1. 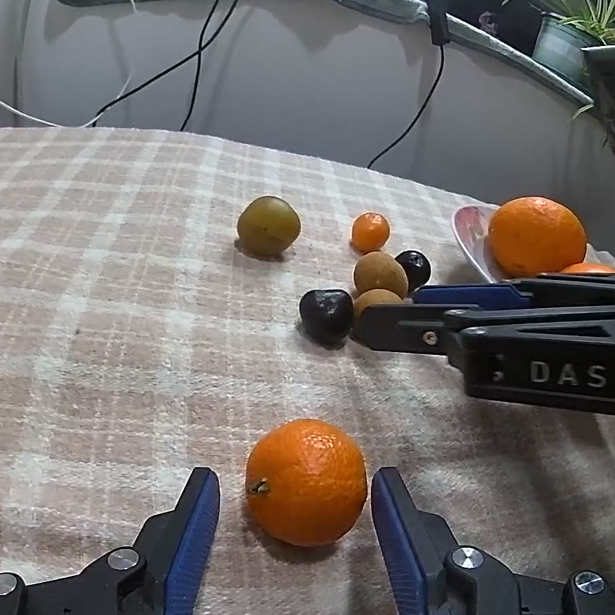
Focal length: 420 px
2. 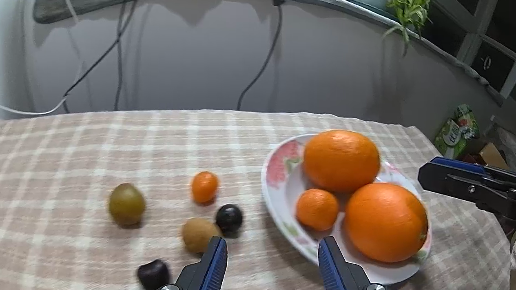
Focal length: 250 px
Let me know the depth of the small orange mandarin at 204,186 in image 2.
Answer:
206 mm
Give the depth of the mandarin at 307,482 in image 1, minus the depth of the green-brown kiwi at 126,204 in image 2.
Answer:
-59 mm
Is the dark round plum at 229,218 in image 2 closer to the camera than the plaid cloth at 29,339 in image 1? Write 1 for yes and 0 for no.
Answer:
0
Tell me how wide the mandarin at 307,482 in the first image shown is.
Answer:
34 mm
